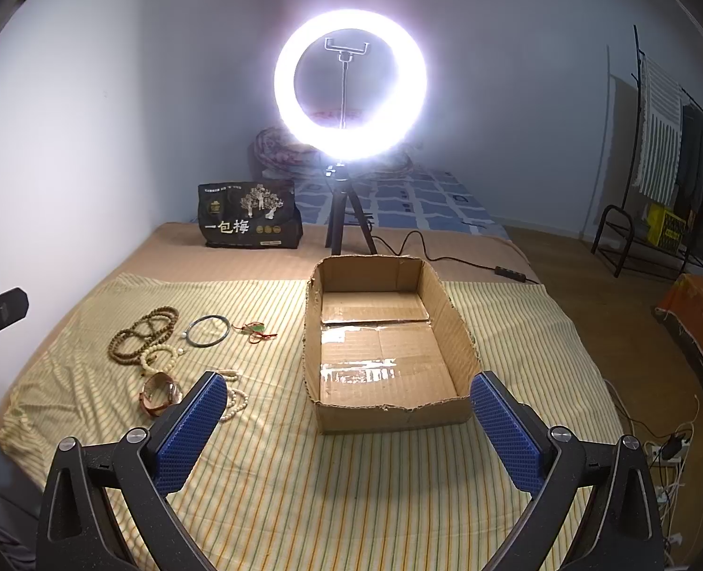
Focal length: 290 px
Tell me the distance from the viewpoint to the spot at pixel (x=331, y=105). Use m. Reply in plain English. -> The spot at pixel (x=331, y=105) lies at roughly 1.292 m from the camera.
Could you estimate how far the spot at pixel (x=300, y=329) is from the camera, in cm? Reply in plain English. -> The spot at pixel (x=300, y=329) sits 39.6 cm from the camera.
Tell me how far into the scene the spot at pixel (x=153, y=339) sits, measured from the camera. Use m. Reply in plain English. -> From where the picture was taken, the spot at pixel (x=153, y=339) is about 0.356 m away.
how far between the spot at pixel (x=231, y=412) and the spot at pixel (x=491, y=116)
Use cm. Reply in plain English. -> The vector from the spot at pixel (x=231, y=412) to the spot at pixel (x=491, y=116) has a length of 184.4 cm.
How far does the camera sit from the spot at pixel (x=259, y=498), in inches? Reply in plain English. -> Measured from the camera, the spot at pixel (x=259, y=498) is 7.8 in away.
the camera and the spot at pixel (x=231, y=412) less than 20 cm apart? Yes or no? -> No.
